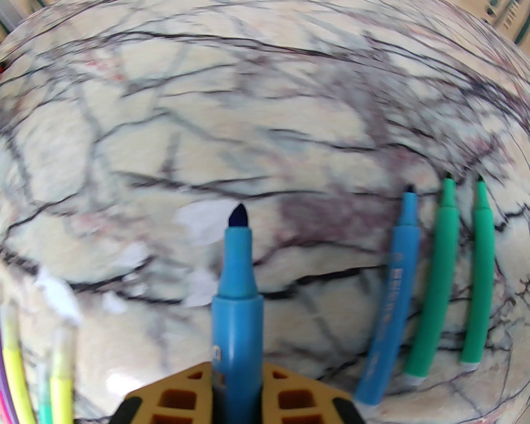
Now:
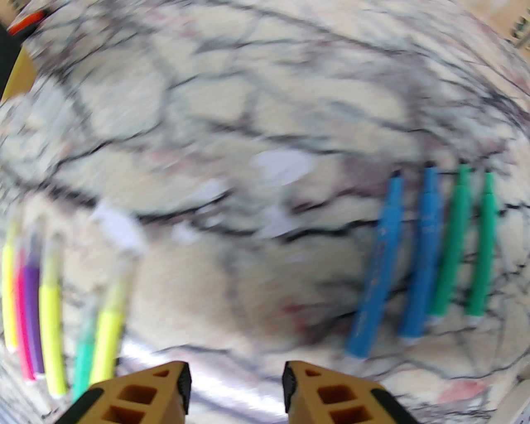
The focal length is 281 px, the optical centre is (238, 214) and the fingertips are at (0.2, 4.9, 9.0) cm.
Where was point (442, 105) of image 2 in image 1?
[413, 108]
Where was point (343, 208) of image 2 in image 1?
[285, 264]
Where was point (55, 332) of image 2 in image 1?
[23, 390]
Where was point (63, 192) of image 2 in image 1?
[13, 258]
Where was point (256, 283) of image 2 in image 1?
[188, 356]
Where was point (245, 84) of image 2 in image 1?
[170, 126]
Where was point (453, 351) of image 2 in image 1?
[446, 401]
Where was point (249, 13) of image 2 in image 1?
[179, 42]
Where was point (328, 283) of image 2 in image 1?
[274, 352]
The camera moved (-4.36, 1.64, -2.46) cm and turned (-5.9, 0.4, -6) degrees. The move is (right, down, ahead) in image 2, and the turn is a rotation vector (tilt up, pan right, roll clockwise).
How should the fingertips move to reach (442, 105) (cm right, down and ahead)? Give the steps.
Same point in image 1: (413, 108)
Lens distortion: too large to triangulate
Depth by eye: about 16.9 cm
Right of the camera: about 17.1 cm
Down from the camera: about -9.2 cm
Offset = (right, down, depth) - fingertips = (17.1, -9.2, 16.9) - (0.2, 4.9, 9.0) = (16.9, -14.1, 7.9) cm
Between the fingers? no
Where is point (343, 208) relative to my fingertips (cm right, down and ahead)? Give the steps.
Same point in image 1: (285, 264)
Lens distortion: too large to triangulate
Depth by eye: about 16.3 cm
Right of the camera: about 6.4 cm
Down from the camera: about -0.4 cm
Offset = (right, down, depth) - fingertips = (6.4, -0.4, 16.3) - (0.2, 4.9, 9.0) = (6.2, -5.3, 7.3) cm
Between the fingers? no
